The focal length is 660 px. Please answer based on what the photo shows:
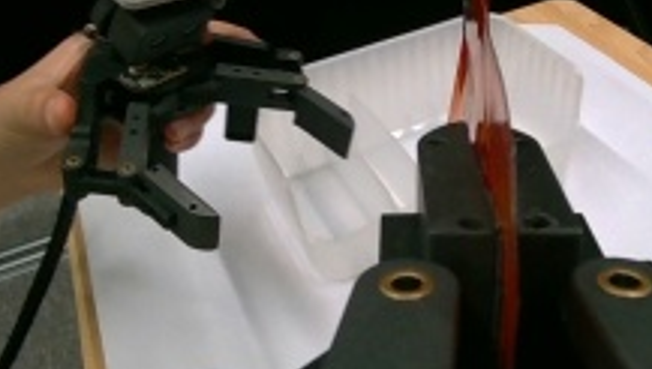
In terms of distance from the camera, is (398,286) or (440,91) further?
(440,91)

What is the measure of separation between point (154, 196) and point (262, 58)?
11.6 cm

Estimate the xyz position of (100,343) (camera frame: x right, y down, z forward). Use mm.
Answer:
(-143, 102, 457)

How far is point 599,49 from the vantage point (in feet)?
2.150

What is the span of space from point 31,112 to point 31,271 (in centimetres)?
126.9

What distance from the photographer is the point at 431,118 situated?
571mm

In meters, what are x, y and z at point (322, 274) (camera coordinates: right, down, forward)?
(0.000, 0.060, 0.455)

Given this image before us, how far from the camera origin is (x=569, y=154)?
18.96 inches

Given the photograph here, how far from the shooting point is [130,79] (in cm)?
32.8

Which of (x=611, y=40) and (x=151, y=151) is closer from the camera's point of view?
(x=151, y=151)

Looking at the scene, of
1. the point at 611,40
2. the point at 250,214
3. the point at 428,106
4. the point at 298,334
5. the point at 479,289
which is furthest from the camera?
the point at 611,40

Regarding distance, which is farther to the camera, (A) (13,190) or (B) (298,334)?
(B) (298,334)

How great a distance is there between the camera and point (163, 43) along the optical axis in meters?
0.321

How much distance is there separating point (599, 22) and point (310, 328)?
498 millimetres

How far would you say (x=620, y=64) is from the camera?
24.89 inches

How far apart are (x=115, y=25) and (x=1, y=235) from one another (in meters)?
1.436

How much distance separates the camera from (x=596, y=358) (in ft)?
0.203

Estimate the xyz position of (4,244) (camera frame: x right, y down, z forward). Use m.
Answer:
(-0.701, 0.127, 1.568)

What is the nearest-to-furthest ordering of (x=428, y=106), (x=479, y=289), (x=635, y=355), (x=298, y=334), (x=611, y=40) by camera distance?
(x=635, y=355), (x=479, y=289), (x=298, y=334), (x=428, y=106), (x=611, y=40)

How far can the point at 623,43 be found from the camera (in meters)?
0.660

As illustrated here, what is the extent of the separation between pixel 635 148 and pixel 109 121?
0.406m

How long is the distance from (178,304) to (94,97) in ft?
0.622

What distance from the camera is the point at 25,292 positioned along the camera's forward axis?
1.449m
